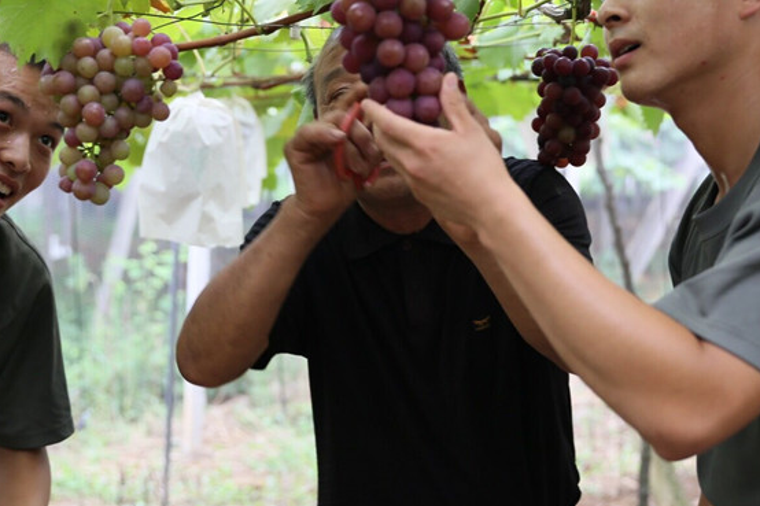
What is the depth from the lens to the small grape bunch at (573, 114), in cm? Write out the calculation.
Edges: (573, 45), (573, 167)
Actual span across the view ≈ 23.8 cm
Span in pixels = 167 - 45 = 122 px
Focal length ≈ 1120 px
Depth = focal length * actual span / span in pixels = 1120 * 23.8 / 122 = 218.5 cm
